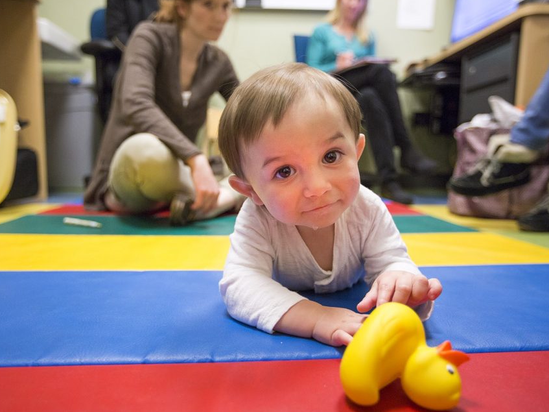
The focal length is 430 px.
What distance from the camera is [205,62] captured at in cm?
159

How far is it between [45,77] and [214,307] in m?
2.89

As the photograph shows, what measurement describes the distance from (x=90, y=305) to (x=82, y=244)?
1.57ft

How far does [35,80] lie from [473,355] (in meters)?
2.30

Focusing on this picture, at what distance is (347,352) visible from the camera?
385 mm

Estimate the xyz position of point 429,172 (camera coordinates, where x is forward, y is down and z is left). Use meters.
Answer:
(2.16, -0.17, -0.77)

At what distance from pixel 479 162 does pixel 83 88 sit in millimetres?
2422

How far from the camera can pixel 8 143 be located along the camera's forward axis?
5.46 feet

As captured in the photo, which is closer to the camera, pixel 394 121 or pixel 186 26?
pixel 186 26

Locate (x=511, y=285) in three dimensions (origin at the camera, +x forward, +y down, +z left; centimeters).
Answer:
(75, 14, -41)

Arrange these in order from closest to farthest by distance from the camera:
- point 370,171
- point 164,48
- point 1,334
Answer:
point 1,334, point 164,48, point 370,171

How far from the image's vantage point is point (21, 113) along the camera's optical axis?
7.02 feet

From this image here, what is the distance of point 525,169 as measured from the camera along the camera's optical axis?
1495 mm

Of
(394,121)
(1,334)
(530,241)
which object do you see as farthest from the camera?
(394,121)

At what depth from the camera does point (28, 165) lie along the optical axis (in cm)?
194

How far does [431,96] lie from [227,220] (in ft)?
6.83

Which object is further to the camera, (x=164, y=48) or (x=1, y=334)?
(x=164, y=48)

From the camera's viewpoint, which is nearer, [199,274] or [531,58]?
[199,274]

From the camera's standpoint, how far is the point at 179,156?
128 centimetres

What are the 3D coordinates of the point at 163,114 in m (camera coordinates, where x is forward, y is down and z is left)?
(1.34, -0.29, 0.35)

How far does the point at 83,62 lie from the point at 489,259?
2.83m

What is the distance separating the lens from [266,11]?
2.86m

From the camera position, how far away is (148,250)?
101 centimetres
